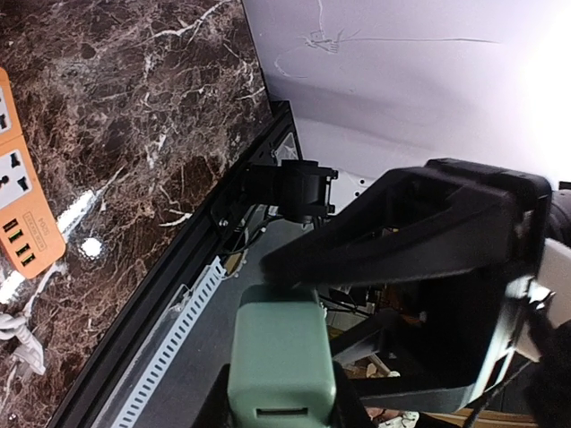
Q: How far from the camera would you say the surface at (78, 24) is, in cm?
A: I'd say 20.0 cm.
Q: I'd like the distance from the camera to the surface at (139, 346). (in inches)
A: Roughly 12.8 in from the viewpoint.
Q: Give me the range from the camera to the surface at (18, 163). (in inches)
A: I'd say 6.3 in.
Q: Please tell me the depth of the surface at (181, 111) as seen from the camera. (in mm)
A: 349 mm from the camera.
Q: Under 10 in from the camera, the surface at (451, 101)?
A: no
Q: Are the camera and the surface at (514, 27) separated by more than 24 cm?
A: yes
